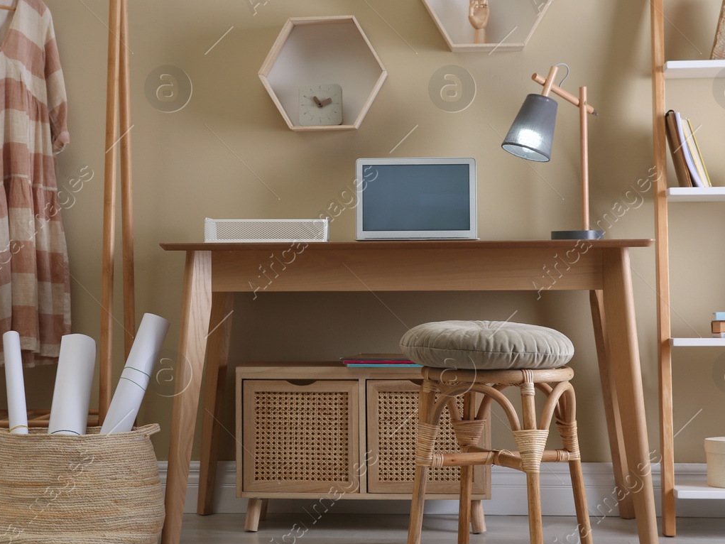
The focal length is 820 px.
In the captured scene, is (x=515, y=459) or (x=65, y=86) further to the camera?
(x=65, y=86)

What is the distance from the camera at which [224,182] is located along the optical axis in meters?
2.39

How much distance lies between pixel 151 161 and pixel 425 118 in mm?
815

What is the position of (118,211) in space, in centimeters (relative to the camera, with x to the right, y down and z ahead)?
(-71, -18, 236)

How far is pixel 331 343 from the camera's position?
2.39m

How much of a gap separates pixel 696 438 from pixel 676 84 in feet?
3.27

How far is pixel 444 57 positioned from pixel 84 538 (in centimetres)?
159

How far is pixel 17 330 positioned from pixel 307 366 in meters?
0.77

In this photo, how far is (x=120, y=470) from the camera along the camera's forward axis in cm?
182

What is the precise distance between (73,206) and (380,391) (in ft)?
3.49

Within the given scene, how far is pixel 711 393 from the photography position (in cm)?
237

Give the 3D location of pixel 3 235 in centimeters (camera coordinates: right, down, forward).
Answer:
(-94, -10, 211)

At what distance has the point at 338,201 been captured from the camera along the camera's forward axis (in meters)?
2.38

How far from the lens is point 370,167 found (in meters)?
2.14

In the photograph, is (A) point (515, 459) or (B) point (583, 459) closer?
(A) point (515, 459)

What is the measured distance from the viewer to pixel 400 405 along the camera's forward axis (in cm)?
211

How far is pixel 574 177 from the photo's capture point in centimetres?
238

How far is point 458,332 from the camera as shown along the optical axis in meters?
1.64

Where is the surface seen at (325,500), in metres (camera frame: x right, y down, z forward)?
(-0.10, 0.62, 2.28)

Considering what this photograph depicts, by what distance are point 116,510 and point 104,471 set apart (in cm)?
9

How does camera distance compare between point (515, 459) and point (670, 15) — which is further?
point (670, 15)
